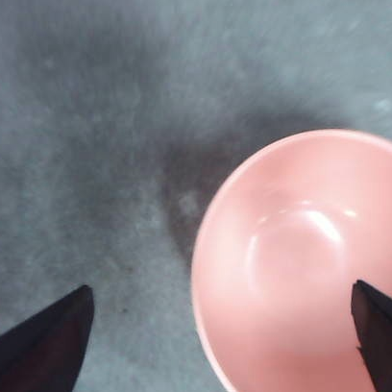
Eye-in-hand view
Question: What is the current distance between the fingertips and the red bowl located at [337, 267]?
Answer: It measures 11.3cm.

